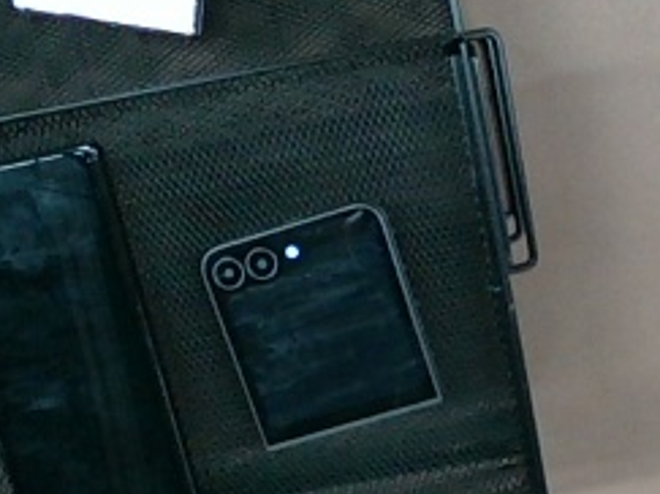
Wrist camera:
If the long black phone located at 52,351 were pushed directly toward the centre of the photo, which way would it move in the image, right or left?
A. right
B. left
A. right
To slide the small squarish black phone located at 321,324 horizontally in the image until it touches the long black phone located at 52,351, which way does the small squarish black phone located at 321,324 move, right or left?
A. right
B. left
B. left
